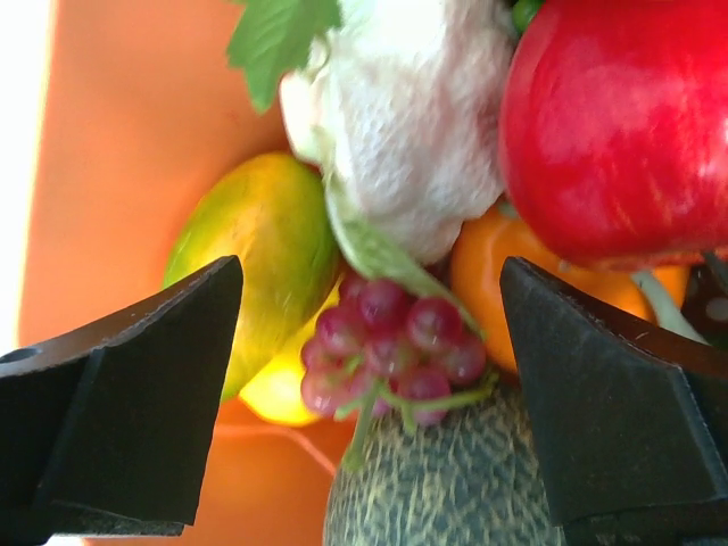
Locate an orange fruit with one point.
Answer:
[477, 269]

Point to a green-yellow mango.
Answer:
(256, 250)

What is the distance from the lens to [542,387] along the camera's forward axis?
107 millimetres

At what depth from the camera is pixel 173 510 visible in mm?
103

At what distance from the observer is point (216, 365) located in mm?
121

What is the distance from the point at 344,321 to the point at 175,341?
7.9 cm

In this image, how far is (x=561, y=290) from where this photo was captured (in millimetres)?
106

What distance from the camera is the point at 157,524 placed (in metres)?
0.10

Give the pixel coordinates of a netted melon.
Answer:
(455, 478)

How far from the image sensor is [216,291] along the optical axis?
0.12 m

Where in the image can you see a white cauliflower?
[398,102]

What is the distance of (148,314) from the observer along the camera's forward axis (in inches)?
3.78

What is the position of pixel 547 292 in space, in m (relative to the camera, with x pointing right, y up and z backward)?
(0.044, -0.001, -0.107)

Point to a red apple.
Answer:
[620, 125]

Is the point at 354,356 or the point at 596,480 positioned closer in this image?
the point at 596,480

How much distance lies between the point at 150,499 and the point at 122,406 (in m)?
0.03

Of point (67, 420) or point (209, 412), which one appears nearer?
point (67, 420)

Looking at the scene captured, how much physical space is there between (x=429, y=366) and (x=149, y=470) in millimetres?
102

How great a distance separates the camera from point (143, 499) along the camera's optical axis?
92 mm

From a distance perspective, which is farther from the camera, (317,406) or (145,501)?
(317,406)

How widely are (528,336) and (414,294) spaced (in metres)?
0.06

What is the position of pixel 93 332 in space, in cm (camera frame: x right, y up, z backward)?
(-5.3, -0.9, -8.6)
